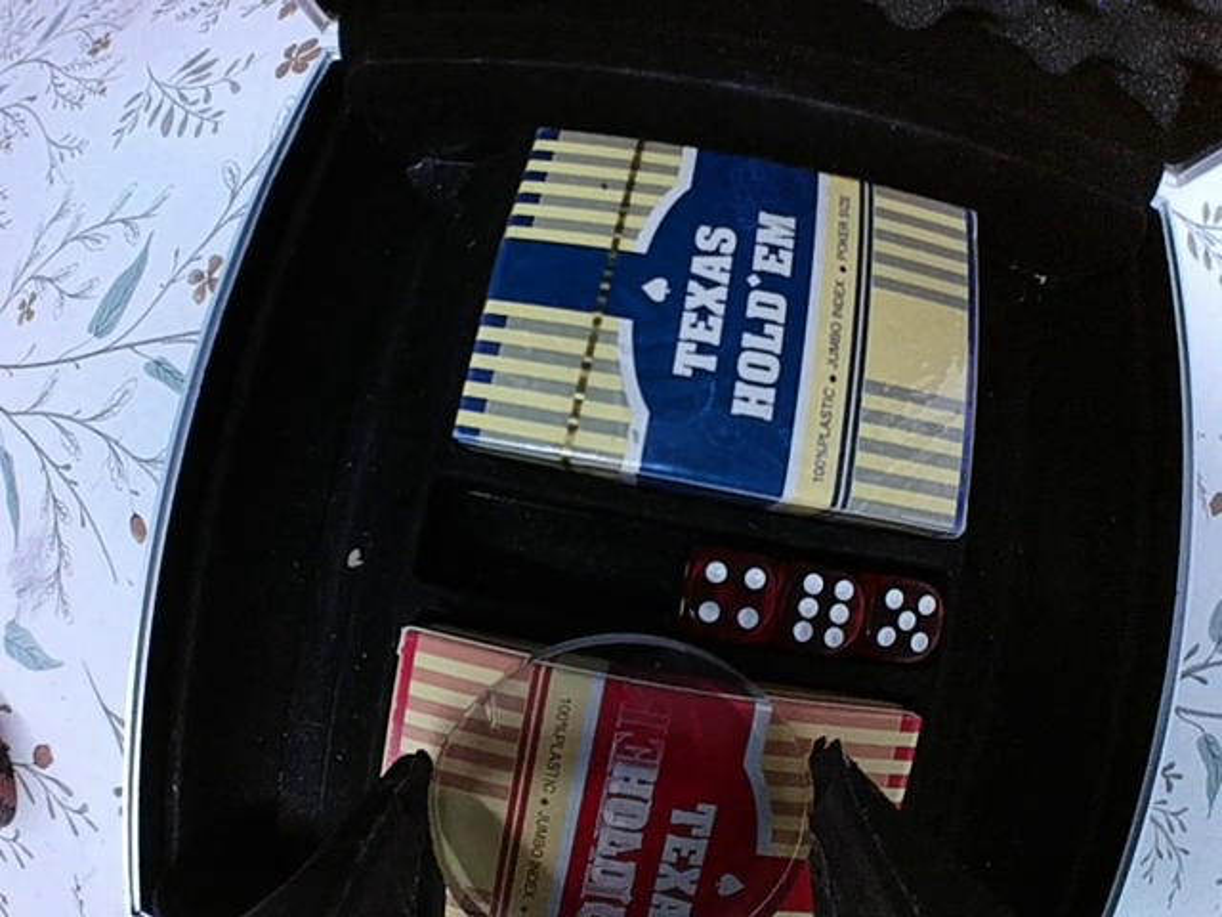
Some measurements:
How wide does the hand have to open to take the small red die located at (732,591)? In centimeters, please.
I'd say 1.6 centimeters.
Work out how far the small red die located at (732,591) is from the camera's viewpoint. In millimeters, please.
It's roughly 109 millimeters from the lens.
